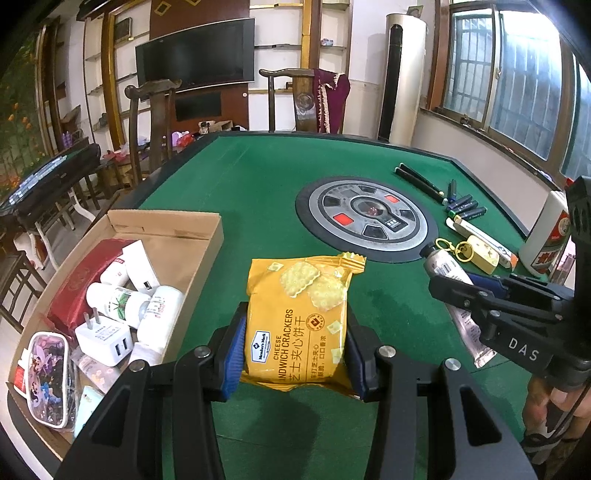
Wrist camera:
Question: The white bottle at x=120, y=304 is the target. Which way does the yellow cheese cracker packet have to move in the image to reach it, right or left?
Answer: Left.

Question: To end up at the white bottle, does the cardboard box at x=181, y=242 have to move farther from the camera or closer to it?
Answer: Closer.

Question: To put the cardboard box at x=181, y=242 where the yellow cheese cracker packet is, should it go right or left in the photo?
Answer: Right.

Question: Is the 11 centimetres finger gap too small to fit the yellow cheese cracker packet? Write 1 for yes and 0 for no.
Answer: 0

